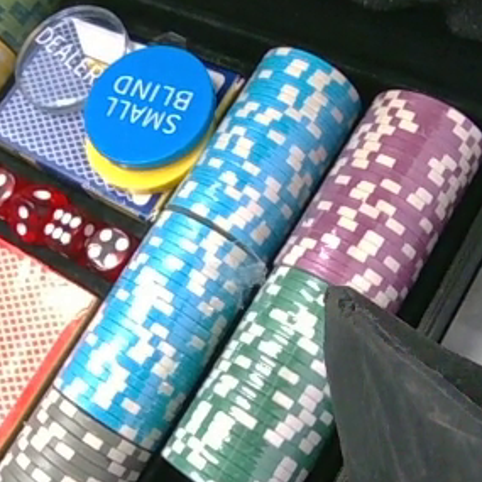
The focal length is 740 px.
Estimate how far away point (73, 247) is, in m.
0.272
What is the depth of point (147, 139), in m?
0.262
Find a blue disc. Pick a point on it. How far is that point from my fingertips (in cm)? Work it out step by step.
Where the fingertips would meet: at (137, 300), depth: about 14.9 cm
Blue disc: at (149, 109), depth: about 26.7 cm
Ahead = object depth - fingertip depth = 26.7 - 14.9 = 11.8 cm
Right of the fingertips: about 0.0 cm
Down from the fingertips: about -5.5 cm
Total distance = sqrt(ahead^2 + right^2 + down^2) = sqrt(11.8^2 + 0.0^2 + (-5.5)^2) = 13.0 cm
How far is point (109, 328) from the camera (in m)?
0.229
